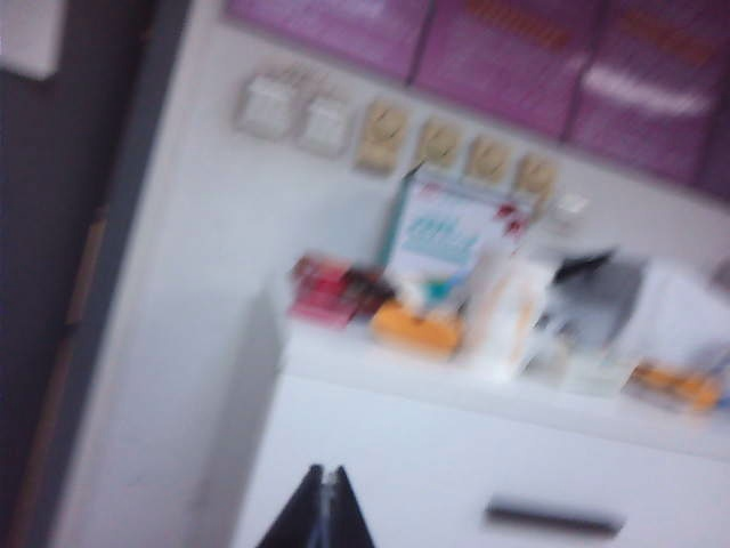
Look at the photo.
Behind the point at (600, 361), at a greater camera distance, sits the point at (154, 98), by 478 millimetres.
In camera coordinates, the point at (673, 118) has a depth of 1330 millimetres.
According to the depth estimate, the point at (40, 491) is 1103 millimetres from the camera.
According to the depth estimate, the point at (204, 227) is 1137 millimetres from the camera.
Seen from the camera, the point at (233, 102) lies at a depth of 1120 millimetres.
